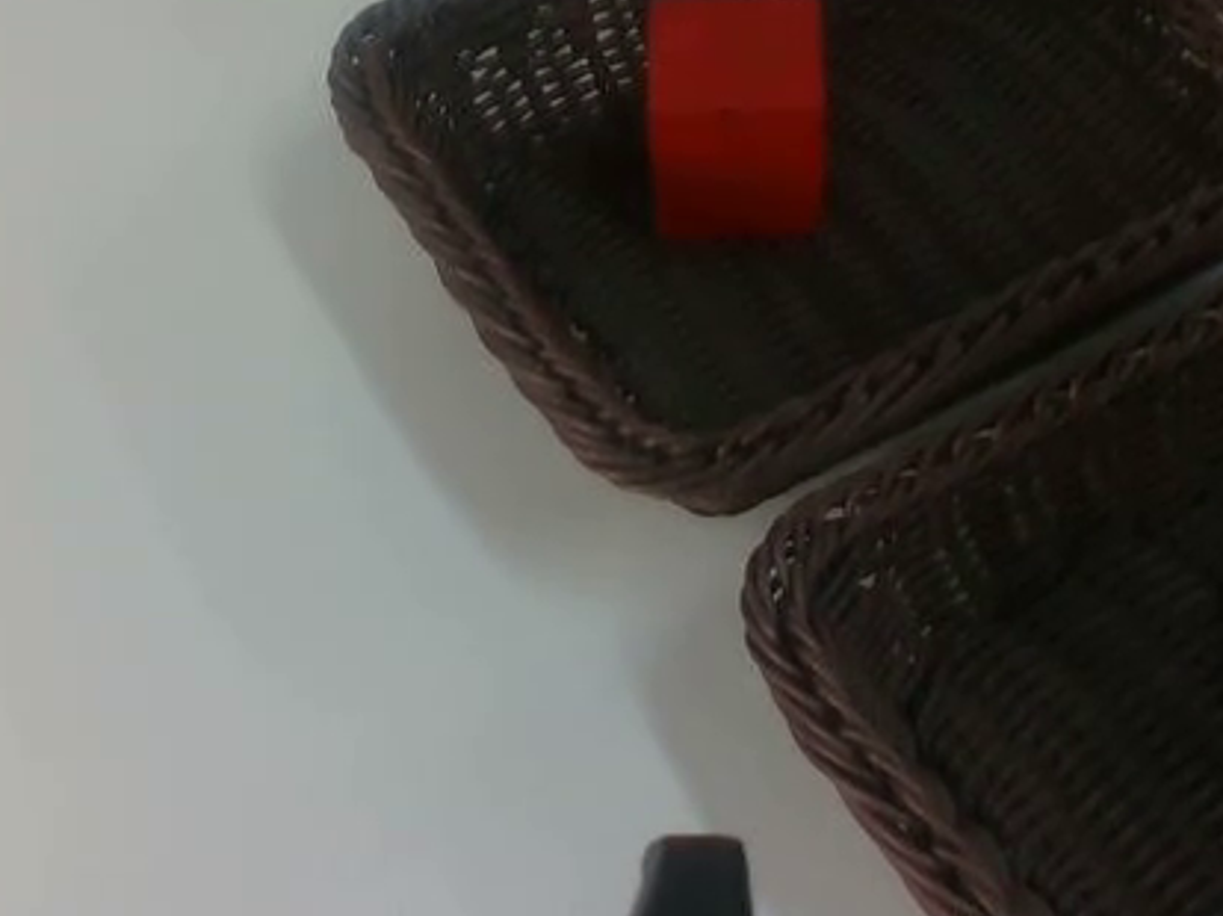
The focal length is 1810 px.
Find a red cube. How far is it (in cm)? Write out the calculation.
Pixel: (734, 60)
Edge pixels: (648, 115), (825, 115)
Size in the image = 825 - 648 = 177 px
True size: about 4.8 cm
Distance = focal length * true size / size in the image = 1810 * 4.8 / 177 = 49.1 cm
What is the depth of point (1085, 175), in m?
0.546
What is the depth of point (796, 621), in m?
0.414
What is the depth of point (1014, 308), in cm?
45.6
